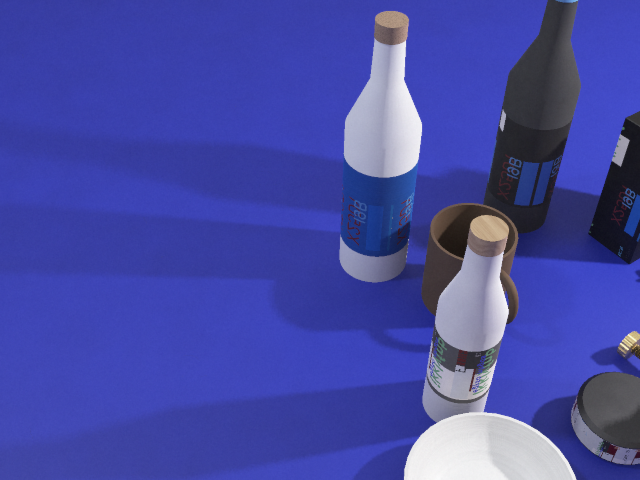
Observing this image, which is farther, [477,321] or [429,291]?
[429,291]

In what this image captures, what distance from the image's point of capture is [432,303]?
893 mm

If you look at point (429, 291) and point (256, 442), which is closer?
point (256, 442)

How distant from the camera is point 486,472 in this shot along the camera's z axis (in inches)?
29.96

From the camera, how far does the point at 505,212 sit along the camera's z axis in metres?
0.979

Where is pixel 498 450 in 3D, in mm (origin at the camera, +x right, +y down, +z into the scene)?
(162, 192, 770)

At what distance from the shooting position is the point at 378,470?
0.766m

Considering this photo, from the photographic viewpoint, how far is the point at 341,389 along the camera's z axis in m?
0.829

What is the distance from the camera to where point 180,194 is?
3.399 feet

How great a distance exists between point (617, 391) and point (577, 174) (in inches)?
14.42

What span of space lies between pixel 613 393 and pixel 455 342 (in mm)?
182

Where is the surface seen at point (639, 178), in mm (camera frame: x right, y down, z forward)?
(338, -65, 895)

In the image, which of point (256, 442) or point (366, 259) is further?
point (366, 259)

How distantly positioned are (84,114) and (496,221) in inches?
27.10

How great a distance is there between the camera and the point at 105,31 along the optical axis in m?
1.311

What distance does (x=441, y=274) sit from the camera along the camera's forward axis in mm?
856

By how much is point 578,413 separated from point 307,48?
723 mm
